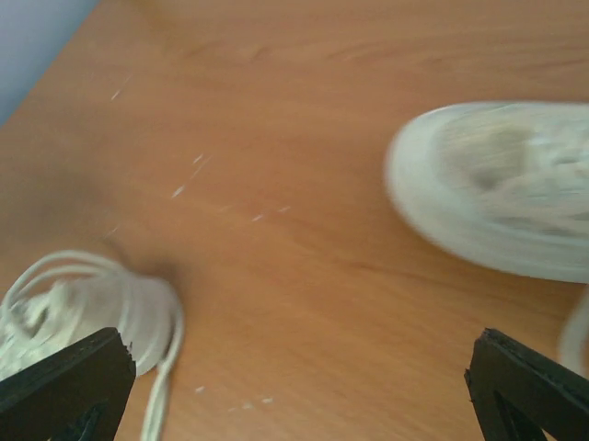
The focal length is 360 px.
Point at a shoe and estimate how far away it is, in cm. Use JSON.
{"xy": [488, 178], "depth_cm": 20.5}
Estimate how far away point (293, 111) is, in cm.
34.4
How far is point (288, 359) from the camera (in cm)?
25.2
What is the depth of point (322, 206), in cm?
29.0
